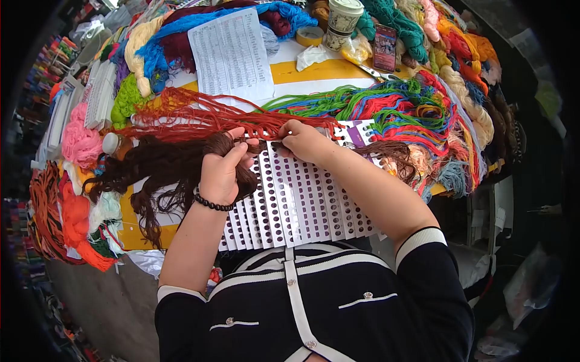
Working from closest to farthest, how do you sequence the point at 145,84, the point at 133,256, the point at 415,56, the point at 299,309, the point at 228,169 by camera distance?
1. the point at 299,309
2. the point at 228,169
3. the point at 415,56
4. the point at 145,84
5. the point at 133,256

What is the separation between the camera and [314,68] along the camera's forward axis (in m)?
0.455

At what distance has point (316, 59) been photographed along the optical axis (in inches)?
17.85

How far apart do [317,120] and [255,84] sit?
0.669 ft

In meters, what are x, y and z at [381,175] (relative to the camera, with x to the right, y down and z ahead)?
(0.151, -0.011, 0.275)

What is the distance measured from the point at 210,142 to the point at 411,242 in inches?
14.87

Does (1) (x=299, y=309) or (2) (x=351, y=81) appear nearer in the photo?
(1) (x=299, y=309)

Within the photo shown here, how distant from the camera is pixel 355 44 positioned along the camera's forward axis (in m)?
0.402

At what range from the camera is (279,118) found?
1.367 feet

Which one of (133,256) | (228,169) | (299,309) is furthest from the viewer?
(133,256)

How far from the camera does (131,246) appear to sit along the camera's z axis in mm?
411

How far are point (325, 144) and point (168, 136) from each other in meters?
0.430

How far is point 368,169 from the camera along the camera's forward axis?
0.281 m

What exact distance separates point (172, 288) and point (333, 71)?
64.2 centimetres

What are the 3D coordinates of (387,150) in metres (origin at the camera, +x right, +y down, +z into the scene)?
(0.218, -0.071, 0.363)

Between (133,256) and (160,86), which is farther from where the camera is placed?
(133,256)

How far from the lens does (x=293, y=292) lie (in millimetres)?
230

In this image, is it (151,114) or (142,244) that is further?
(151,114)

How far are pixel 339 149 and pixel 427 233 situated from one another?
206mm

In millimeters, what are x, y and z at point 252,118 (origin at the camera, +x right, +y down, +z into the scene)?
(-82, -154, 427)

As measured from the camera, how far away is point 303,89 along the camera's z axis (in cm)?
45.0

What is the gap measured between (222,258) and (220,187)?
314mm

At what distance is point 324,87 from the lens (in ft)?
1.483
